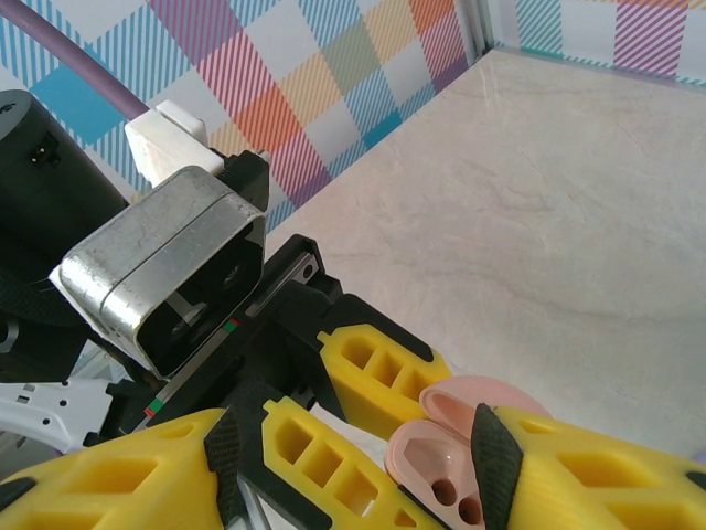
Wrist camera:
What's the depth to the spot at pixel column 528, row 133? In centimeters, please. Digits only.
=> 60.5
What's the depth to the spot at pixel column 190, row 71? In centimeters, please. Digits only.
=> 58.4
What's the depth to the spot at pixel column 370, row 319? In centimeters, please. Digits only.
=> 15.1
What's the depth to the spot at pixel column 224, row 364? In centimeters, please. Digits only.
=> 13.8
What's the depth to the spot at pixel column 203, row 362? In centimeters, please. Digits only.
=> 14.1
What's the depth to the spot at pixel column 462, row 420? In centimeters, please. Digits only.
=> 12.6
